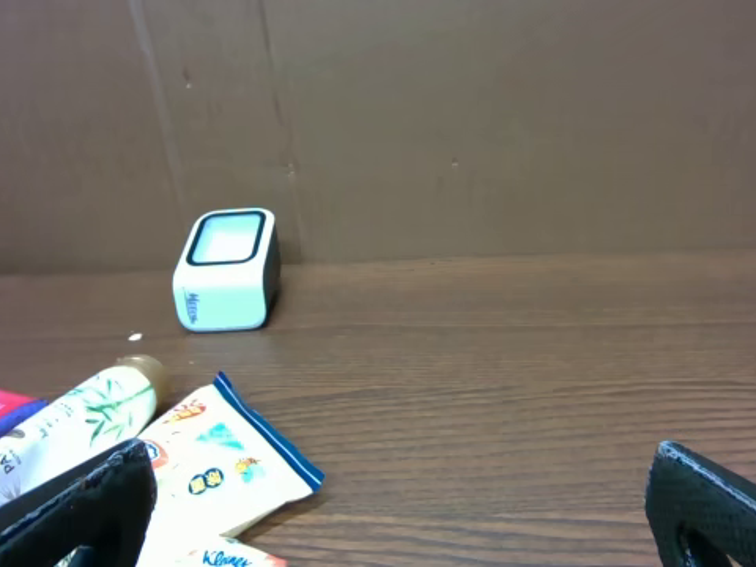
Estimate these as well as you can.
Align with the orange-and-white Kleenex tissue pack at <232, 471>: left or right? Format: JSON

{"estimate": "left"}

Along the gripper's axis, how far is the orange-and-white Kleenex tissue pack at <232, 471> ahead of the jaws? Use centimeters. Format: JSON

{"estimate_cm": 15.1}

